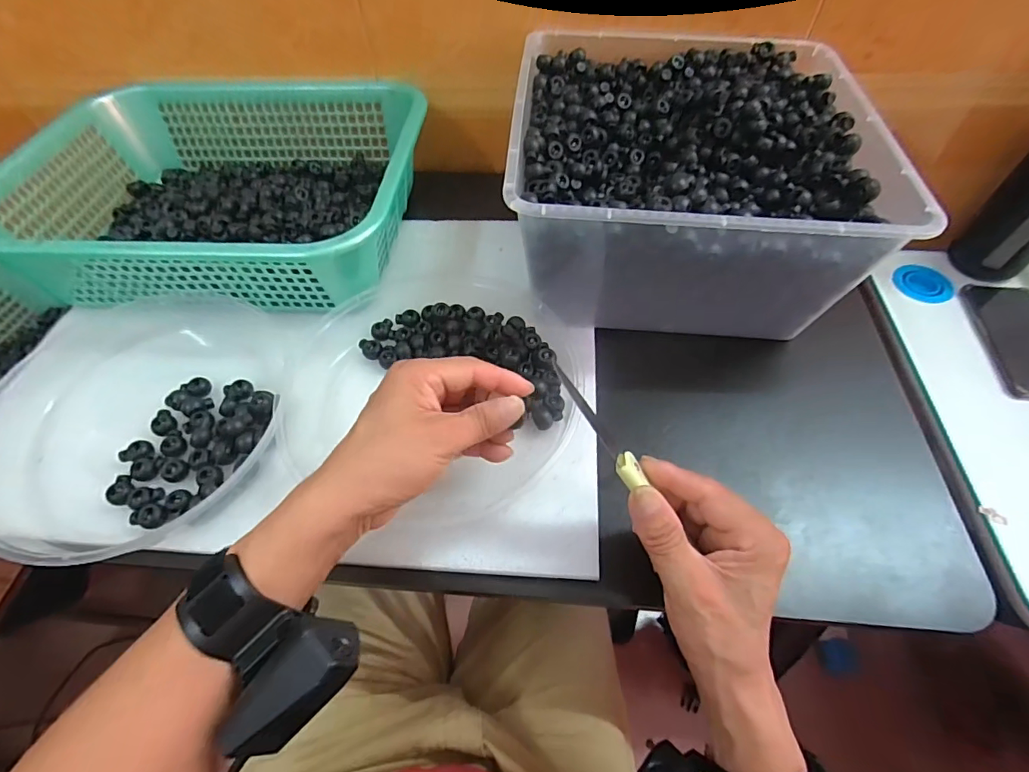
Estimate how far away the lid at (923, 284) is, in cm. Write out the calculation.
Edge pixels: (892, 276), (954, 292)
Physical size ≈ 8.1 cm
Size in the image = √((954 - 892)² + (292 - 276)²) = 64 px
Focal length ≈ 490 px
Depth = focal length · physical size / size in the image = 490 · 8.1 / 64 = 62.0 cm
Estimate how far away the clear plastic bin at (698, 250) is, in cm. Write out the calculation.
Edge pixels: (502, 200), (937, 200)
Physical size ≈ 40.8 cm
Size in the image = 937 - 502 = 435 px
Depth = focal length · physical size / size in the image = 490 · 40.8 / 435 = 46.0 cm
